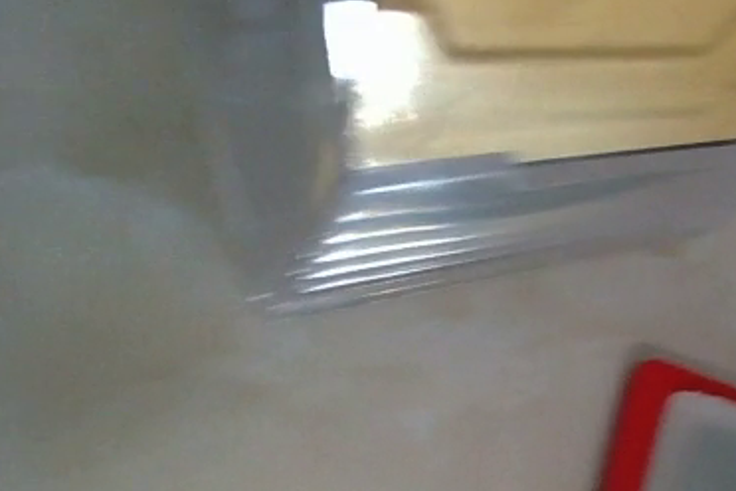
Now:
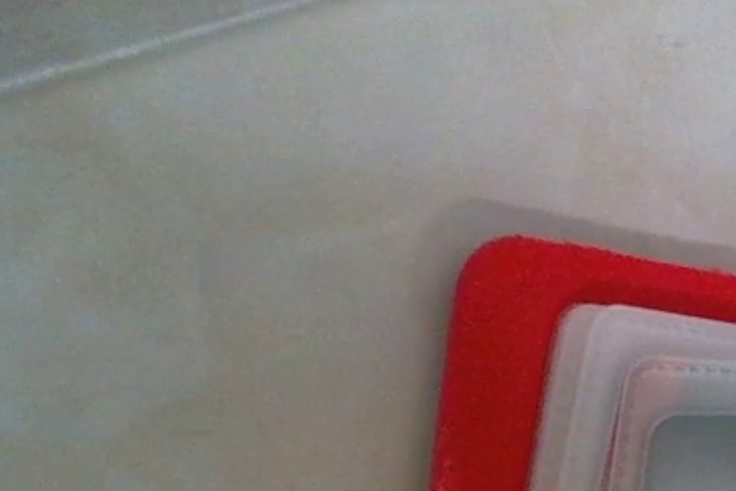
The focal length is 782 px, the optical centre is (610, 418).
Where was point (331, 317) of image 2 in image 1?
[594, 375]
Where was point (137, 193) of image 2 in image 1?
[546, 313]
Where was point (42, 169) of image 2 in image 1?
[522, 299]
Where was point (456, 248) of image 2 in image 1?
[641, 355]
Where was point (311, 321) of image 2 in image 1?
[587, 375]
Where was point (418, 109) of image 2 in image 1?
[639, 296]
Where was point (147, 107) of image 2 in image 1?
[557, 282]
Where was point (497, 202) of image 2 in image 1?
[658, 338]
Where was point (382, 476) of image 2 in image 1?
[596, 451]
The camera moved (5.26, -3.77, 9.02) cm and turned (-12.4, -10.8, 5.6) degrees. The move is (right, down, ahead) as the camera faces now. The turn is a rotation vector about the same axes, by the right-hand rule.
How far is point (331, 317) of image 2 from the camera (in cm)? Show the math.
Same point in image 1: (594, 375)
Lens distortion: small
Corrected for the turn = (594, 375) rotated by (12.4, 10.8, -5.6) degrees = (732, 193)
Shift in x = 732 − 331 = 401 px
Pixels from centre = 732 − 610 = 122 px
Depth = (focal length × move right − pixels from centre × move ahead) / shift = (782 × 5.26 − 122 × 9.02) / 401 = (4113.32 − 1100.44) / 401 = 3012.88 / 401 = 7.5 cm
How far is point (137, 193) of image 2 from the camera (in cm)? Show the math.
Same point in image 1: (546, 313)
Lens distortion: small
Corrected for the turn = (546, 313) rotated by (12.4, 10.8, -5.6) degrees = (676, 132)
Shift in x = 676 − 137 = 539 px
Pixels from centre = 676 − 610 = 66 px
Depth = (focal length × move right − pixels from centre × move ahead) / shift = (782 × 5.26 − 66 × 9.02) / 539 = (4113.32 − 595.32) / 539 = 3518 / 539 = 6.5 cm
